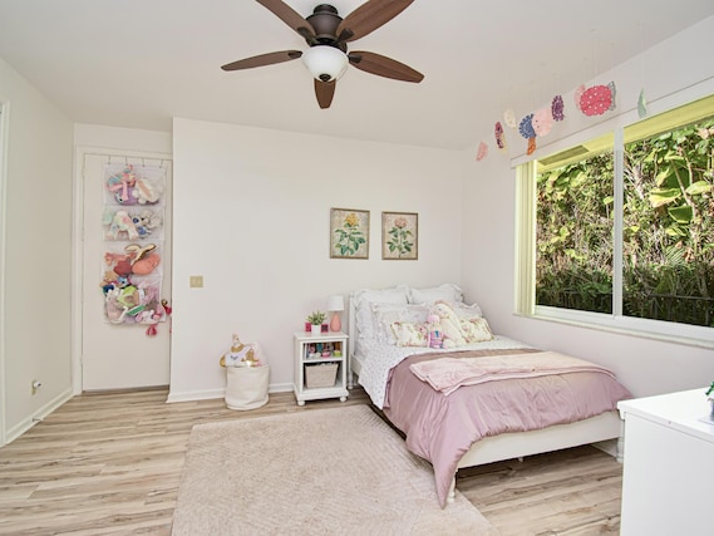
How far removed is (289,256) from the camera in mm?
3712

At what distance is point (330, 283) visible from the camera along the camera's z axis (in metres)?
3.84

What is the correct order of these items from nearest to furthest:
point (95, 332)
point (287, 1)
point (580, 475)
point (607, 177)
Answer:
point (287, 1), point (580, 475), point (607, 177), point (95, 332)

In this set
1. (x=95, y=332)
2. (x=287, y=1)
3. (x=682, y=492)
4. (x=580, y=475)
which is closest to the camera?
(x=682, y=492)

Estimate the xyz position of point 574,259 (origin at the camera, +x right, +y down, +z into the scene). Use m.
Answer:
(1.86, -0.08, 3.06)

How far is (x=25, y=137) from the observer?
273 cm

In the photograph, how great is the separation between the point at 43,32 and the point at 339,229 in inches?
105

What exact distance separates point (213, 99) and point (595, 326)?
3574 mm

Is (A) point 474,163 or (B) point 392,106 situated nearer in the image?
(B) point 392,106

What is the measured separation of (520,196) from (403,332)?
1.75m

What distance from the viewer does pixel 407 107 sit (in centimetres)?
314

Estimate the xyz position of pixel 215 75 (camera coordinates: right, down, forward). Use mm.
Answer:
(-1076, -1453, 2640)

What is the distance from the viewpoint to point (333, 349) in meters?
3.55

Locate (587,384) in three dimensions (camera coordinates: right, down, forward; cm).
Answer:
(146, 74, 226)

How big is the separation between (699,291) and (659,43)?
1.58 m

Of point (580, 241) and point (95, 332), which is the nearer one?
point (580, 241)

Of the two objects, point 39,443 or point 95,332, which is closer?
point 39,443

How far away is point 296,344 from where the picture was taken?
346 centimetres

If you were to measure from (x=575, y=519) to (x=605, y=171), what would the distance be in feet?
7.81

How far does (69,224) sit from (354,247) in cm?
287

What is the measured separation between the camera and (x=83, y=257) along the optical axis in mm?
3513

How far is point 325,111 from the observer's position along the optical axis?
10.5ft

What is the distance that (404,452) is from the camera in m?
2.44
